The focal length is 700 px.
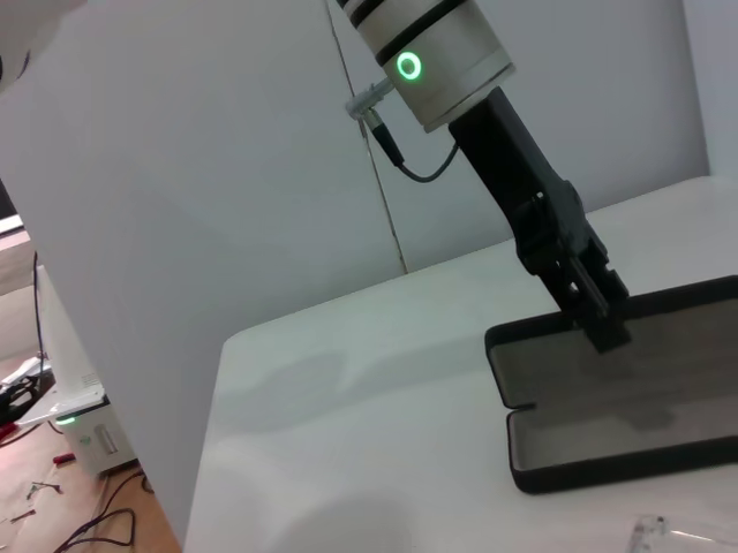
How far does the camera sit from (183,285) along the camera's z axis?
0.830 metres

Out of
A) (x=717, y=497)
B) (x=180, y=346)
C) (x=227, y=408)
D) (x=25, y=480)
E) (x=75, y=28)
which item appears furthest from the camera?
(x=25, y=480)

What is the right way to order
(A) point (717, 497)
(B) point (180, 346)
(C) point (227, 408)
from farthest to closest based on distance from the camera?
(B) point (180, 346), (C) point (227, 408), (A) point (717, 497)

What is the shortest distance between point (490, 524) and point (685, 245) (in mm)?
395

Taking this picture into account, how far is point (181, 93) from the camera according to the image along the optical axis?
2.490 ft

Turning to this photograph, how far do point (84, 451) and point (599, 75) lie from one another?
1.782 m

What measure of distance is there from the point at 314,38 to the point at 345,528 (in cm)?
53.5

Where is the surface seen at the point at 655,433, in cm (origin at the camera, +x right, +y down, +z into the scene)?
(15.5, 8.6, 39.2)

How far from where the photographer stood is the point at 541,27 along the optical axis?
76.7cm

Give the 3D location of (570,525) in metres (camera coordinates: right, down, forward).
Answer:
(0.097, 0.124, 0.352)

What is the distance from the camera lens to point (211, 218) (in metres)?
0.806

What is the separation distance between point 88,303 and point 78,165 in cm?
16.3

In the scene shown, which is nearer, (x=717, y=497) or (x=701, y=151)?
(x=717, y=497)

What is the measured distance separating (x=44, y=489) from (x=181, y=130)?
1.736 meters

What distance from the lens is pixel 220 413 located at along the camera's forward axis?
0.595 meters

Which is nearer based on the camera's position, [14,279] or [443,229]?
[443,229]

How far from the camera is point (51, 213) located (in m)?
0.789

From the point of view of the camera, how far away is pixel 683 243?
0.659m

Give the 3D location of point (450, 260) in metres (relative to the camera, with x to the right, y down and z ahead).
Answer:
(0.085, -0.021, 0.805)

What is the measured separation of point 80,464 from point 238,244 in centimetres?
150.4

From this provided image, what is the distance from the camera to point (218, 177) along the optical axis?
79.2 centimetres

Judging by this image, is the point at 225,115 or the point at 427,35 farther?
the point at 225,115

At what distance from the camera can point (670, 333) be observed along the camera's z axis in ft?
1.289
